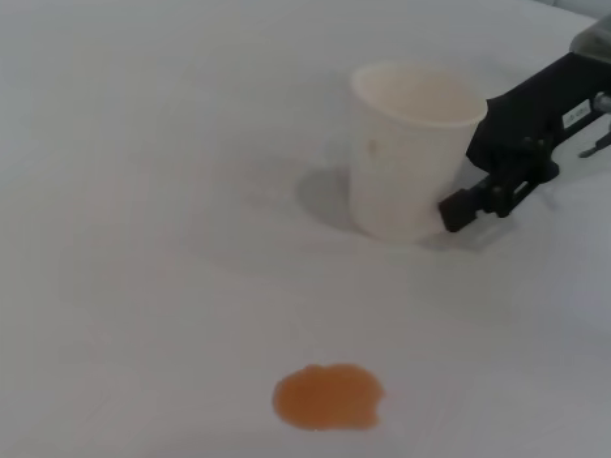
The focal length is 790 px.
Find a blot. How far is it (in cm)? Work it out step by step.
Position in the image: (319, 397)
Endpoints: (273, 397), (381, 397)
Span in pixels = 381 − 273 = 108 px
Real span ≈ 4.7 cm
Depth = focal length × real span ÷ span in pixels = 790 × 4.7 ÷ 108 = 34.4 cm
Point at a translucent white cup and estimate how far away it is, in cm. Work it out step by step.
Position in the image: (417, 158)
Endpoints: (417, 239), (419, 64)
Span in pixels = √((419 − 417)² + (239 − 64)²) = 175 px
Real span ≈ 9.5 cm
Depth = focal length × real span ÷ span in pixels = 790 × 9.5 ÷ 175 = 42.9 cm
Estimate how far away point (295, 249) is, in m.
0.42
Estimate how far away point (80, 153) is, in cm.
45.1
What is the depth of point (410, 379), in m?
0.36
